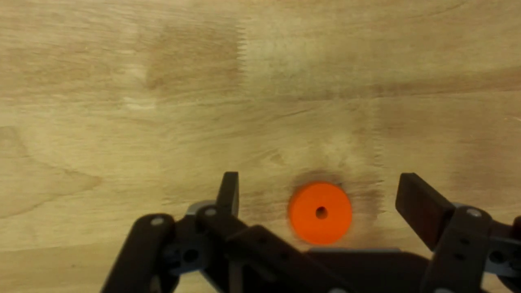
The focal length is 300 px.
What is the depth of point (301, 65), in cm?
18.4
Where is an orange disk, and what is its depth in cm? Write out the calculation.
Position in the image: (321, 230)
Endpoints: (287, 210), (352, 215)
Size in the image = √((352 - 287)² + (215 - 210)²) = 65 px
True size ≈ 3.9 cm
Depth = focal length × true size / size in the image = 300 × 3.9 / 65 = 18.0 cm
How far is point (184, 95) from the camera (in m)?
0.18
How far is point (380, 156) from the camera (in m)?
0.19
